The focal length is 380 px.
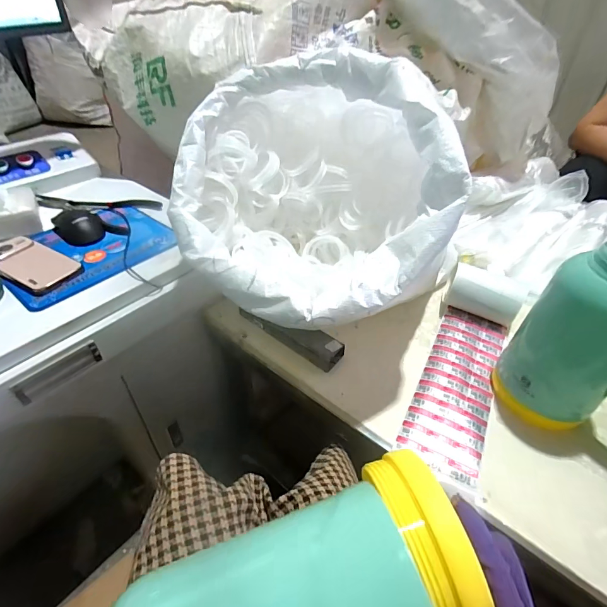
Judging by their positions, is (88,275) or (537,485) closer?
(537,485)

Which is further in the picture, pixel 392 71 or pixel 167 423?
pixel 167 423

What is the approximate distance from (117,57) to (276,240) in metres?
0.52

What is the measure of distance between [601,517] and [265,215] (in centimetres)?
58.8

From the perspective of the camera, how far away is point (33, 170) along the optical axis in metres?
0.77

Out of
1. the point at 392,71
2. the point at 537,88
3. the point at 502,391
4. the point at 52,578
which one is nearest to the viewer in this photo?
the point at 392,71

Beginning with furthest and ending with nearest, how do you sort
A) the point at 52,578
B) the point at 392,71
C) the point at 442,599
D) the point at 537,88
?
the point at 52,578 > the point at 537,88 > the point at 392,71 > the point at 442,599

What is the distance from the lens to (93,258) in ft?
2.00

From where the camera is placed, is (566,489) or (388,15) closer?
(566,489)

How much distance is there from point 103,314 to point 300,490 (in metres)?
0.36

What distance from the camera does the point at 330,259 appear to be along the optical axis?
1.935 feet

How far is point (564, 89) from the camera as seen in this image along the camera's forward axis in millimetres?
2179

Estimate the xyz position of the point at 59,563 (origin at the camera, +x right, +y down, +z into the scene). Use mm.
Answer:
(-595, 635, 921)

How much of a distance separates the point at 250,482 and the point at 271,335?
24.7 centimetres

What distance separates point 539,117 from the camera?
753 millimetres

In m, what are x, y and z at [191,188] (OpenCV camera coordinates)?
(-0.146, -0.150, 0.493)

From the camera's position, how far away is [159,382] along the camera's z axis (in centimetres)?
70.0

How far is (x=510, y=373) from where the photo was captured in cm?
54.5

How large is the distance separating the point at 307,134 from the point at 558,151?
3.765 feet

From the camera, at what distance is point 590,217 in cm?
83.4

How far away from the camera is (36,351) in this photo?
484mm

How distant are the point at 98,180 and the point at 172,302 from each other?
1.351 ft

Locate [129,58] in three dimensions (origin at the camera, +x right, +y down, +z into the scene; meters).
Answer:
(-0.339, -0.477, 0.737)
